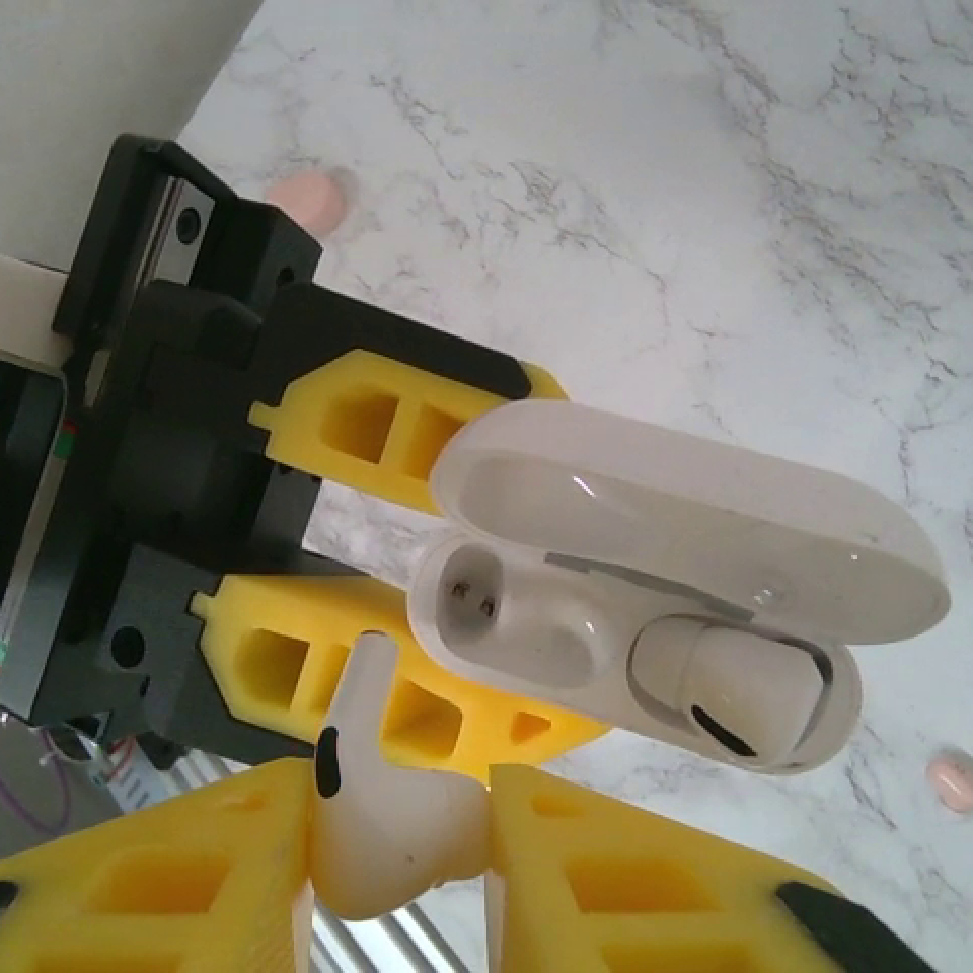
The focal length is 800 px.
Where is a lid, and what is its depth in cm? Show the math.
Pixel: (789, 542)
Endpoints: (444, 452), (945, 587)
Size in the image = √((945 − 444)² + (587 − 452)²) = 519 px
True size ≈ 5.6 cm
Depth = focal length × true size / size in the image = 800 × 5.6 / 519 = 8.6 cm
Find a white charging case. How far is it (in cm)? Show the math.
Pixel: (631, 572)
Endpoints: (453, 522), (867, 643)
Size in the image = √((867 − 453)² + (643 − 522)²) = 431 px
True size ≈ 5.3 cm
Depth = focal length × true size / size in the image = 800 × 5.3 / 431 = 9.8 cm
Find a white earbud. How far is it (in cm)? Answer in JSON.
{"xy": [398, 832], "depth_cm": 8.2}
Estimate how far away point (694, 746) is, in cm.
10.3
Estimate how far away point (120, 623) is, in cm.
11.9
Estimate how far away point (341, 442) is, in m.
0.117
